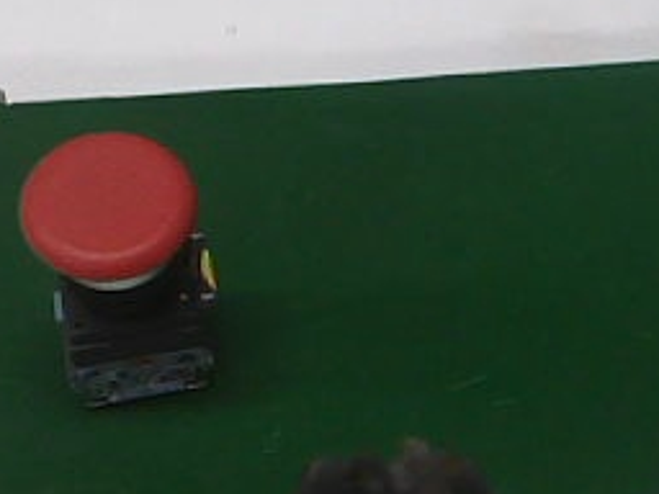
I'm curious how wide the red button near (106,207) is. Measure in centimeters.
4 cm, roughly.
